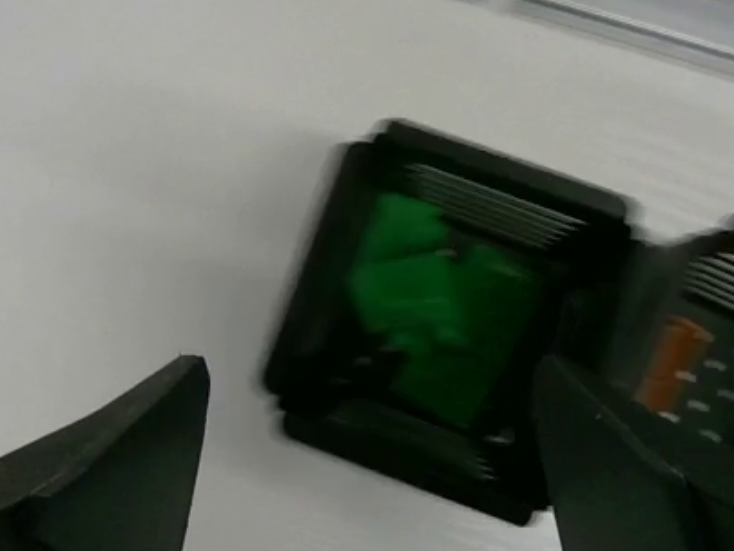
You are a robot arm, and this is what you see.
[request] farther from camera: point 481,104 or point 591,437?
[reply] Point 481,104
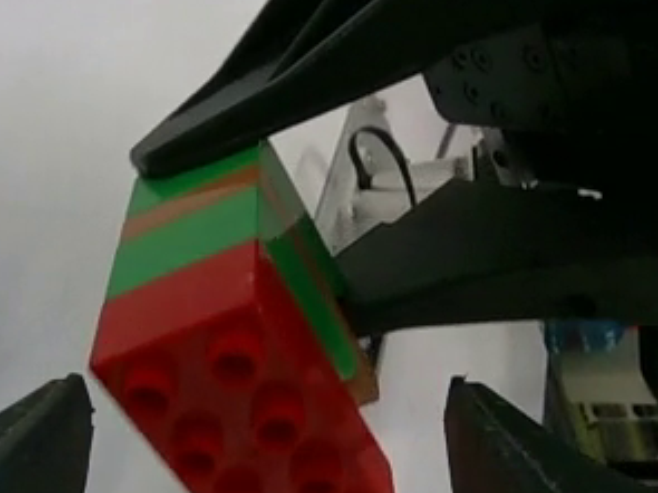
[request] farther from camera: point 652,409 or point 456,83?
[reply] Point 652,409
